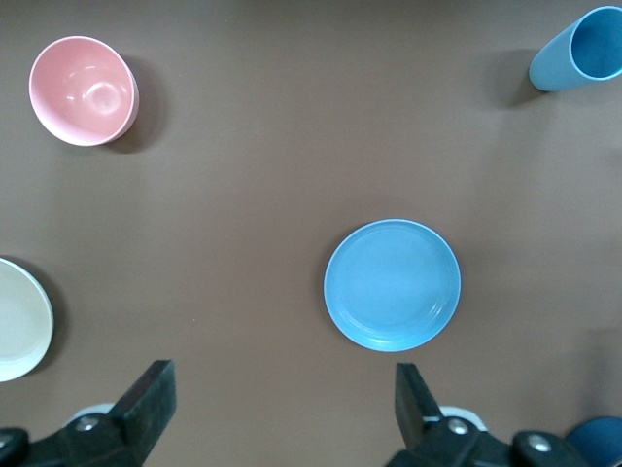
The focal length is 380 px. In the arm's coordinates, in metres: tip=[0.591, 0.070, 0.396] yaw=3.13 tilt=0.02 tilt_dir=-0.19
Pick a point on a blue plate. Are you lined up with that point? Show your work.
Blue plate: pixel (392, 279)
Going straight down, the gripper lands at: (309, 245)
Gap right in the picture ≈ 0.124 m
Gap up in the picture ≈ -0.054 m
Picture right, in the arm's axes = (cos(yaw), sin(yaw)) = (cos(3.13), sin(3.13)) = (-1.000, 0.012)
Picture up, in the arm's axes = (-sin(yaw), cos(yaw)) = (-0.012, -1.000)
Move = gap right · picture right + gap up · picture up = 0.124 · (-1.000, 0.012) + (-0.054) · (-0.012, -1.000) = (-0.123, 0.055) m
Goal = tip + move = (0.591, 0.070) + (-0.123, 0.055) = (0.468, 0.125) m
Distance to move = √((-0.123)² + 0.055²) = 0.135 m
Lined up (within 0.02 m)? 0.135 ≥ 0.02, so no
